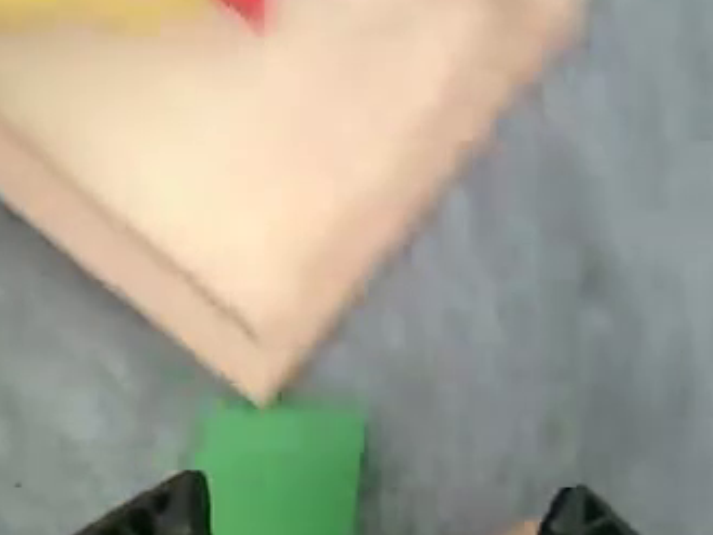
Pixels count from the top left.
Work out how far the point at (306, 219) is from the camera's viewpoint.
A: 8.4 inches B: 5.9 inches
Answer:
A: 8.4 inches
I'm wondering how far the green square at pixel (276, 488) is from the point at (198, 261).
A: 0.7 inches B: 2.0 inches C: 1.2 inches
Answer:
B: 2.0 inches
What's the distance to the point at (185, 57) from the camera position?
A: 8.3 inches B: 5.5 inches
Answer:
A: 8.3 inches
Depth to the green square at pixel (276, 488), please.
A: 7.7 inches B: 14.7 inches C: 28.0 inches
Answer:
A: 7.7 inches
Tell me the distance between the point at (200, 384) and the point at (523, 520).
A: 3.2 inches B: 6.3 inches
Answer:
A: 3.2 inches
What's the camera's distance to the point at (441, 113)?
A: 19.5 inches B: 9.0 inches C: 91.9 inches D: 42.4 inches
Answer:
B: 9.0 inches
